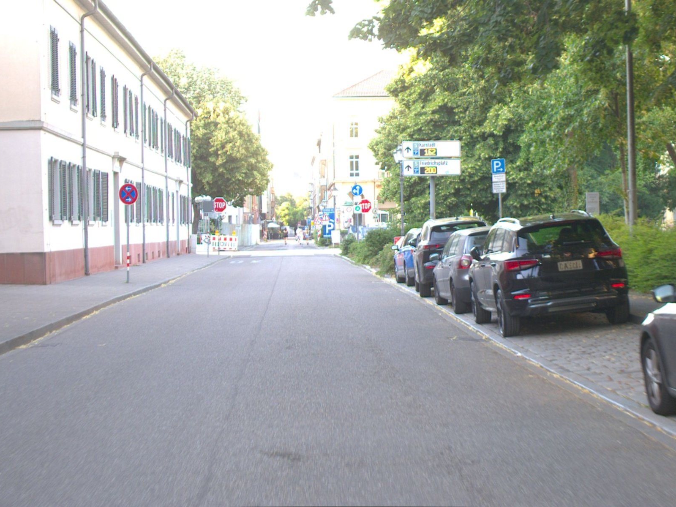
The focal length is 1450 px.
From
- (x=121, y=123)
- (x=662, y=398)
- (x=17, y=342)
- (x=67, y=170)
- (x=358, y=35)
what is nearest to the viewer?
(x=662, y=398)

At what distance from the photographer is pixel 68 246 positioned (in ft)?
125

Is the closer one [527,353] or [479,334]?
[527,353]

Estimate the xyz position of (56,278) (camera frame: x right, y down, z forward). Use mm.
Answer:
(-7116, 631, 36667)

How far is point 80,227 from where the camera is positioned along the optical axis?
4030cm

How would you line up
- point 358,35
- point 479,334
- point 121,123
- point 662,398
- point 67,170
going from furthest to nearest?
point 121,123 → point 67,170 → point 479,334 → point 358,35 → point 662,398

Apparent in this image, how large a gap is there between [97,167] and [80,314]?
1912cm

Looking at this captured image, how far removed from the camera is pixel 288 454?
9.76 m

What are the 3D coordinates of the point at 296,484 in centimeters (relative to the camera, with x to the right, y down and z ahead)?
(-24, 136, 857)

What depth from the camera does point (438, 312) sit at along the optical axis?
25612 millimetres

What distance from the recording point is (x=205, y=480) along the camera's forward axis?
8832 millimetres

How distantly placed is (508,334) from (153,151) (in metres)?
40.2

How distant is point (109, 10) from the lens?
43514mm

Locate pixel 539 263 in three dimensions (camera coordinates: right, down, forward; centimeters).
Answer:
(272, 13, 1956)

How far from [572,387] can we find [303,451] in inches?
191

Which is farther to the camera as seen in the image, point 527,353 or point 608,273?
point 608,273

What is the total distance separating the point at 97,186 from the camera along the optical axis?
43.3 m

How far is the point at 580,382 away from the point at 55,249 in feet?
79.5

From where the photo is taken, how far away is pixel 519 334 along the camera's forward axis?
2015 cm

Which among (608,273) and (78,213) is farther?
(78,213)

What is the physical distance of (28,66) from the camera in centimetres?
3658

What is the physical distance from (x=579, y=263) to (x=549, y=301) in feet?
2.14

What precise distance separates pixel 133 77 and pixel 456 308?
29089mm
